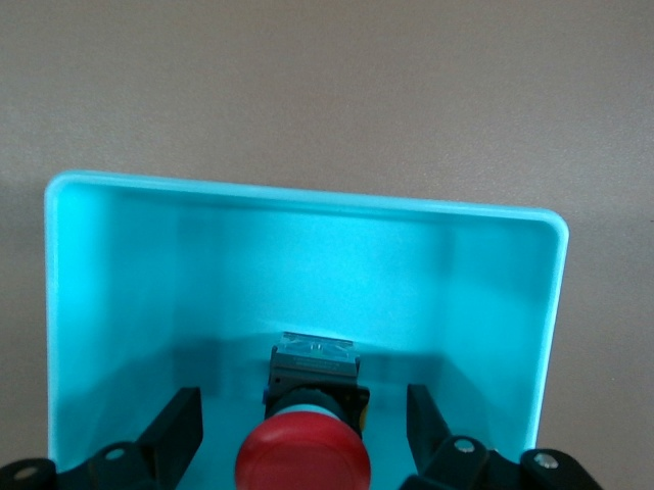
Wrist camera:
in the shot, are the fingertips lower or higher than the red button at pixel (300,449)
Higher.
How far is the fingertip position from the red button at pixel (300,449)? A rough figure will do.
Approximately 6 centimeters.
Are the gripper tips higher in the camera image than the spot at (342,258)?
No.
